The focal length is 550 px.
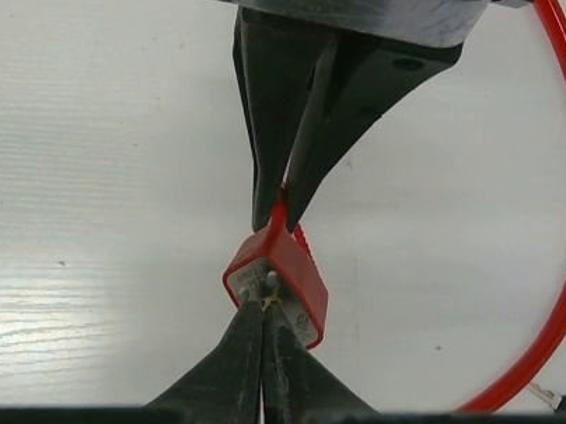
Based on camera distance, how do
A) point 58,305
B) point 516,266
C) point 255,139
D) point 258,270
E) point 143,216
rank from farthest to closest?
point 516,266, point 143,216, point 58,305, point 255,139, point 258,270

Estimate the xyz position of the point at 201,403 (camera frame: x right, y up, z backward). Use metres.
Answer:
(-0.012, -0.029, -0.080)

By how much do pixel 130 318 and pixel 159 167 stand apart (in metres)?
0.088

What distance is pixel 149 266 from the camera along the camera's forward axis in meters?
0.306

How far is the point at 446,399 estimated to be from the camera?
34.1 cm

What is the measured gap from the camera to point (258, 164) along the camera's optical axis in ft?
0.635

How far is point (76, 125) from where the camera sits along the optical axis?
309 millimetres

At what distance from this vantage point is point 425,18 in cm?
8.4

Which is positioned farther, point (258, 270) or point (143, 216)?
point (143, 216)

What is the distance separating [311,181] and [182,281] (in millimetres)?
138

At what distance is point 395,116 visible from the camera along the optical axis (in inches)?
14.41

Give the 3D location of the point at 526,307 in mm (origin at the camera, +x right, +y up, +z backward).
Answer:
(163, -64, -369)

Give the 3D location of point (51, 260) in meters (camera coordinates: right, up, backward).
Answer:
(-0.126, -0.027, -0.292)

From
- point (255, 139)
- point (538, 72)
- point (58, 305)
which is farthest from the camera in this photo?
point (538, 72)

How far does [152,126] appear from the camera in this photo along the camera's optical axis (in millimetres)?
320

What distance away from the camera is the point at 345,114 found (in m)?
0.170

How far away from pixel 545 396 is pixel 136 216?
28.9 centimetres

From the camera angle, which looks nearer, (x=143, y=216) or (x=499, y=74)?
(x=143, y=216)

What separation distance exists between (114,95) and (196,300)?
12.7cm

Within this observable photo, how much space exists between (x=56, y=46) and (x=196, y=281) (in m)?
0.156

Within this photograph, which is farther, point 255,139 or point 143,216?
point 143,216

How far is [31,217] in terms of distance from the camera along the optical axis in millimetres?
293

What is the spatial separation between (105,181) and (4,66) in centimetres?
8.4
